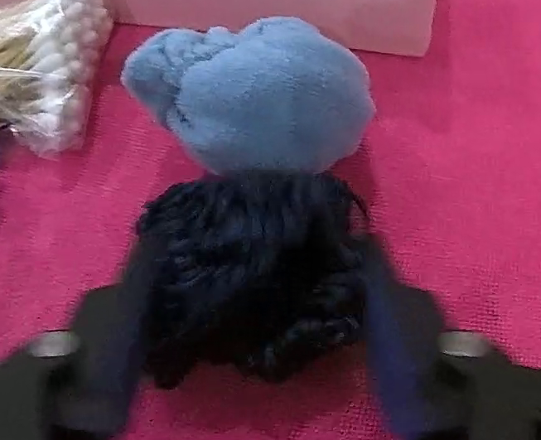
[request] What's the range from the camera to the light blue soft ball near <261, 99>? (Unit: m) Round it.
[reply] Its depth is about 0.11 m.
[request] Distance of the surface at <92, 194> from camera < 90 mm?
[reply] Nope.
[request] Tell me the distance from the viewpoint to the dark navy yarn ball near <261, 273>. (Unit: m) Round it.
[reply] 0.10 m, roughly.
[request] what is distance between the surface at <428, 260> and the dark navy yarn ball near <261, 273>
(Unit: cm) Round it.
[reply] The distance is about 5 cm.
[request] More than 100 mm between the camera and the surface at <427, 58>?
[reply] Yep.
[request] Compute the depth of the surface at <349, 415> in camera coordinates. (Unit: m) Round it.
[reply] It's about 0.11 m away.
